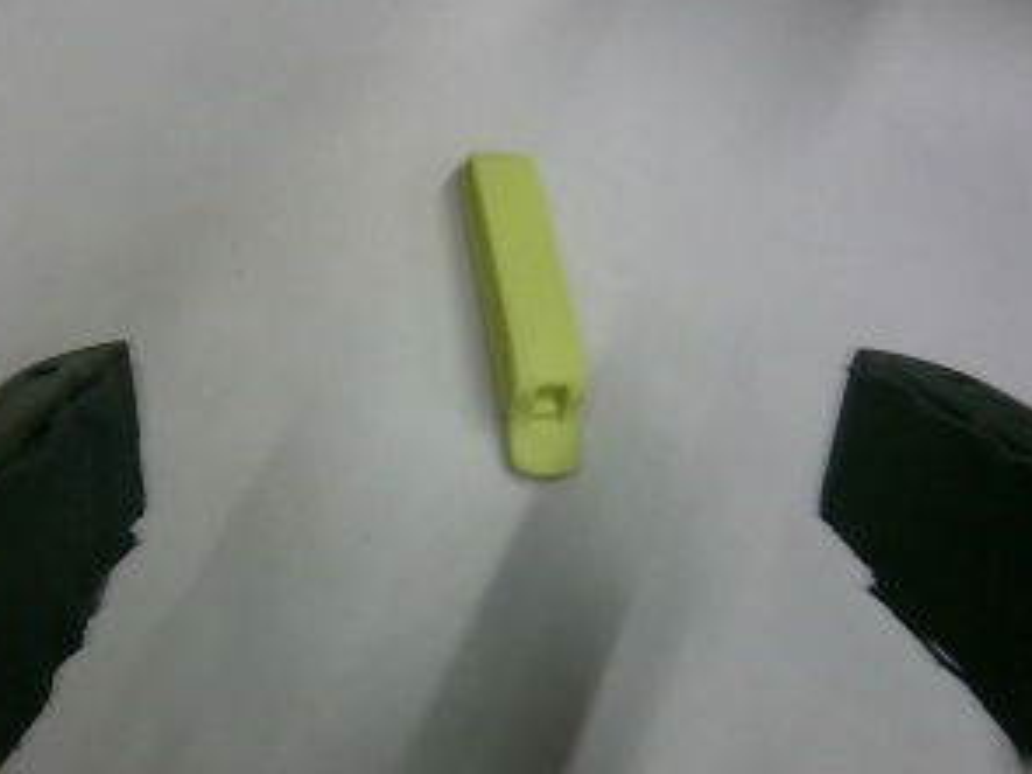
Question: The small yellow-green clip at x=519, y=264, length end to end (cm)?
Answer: 6.3 cm.

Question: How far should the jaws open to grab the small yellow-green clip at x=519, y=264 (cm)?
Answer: 1.5 cm.

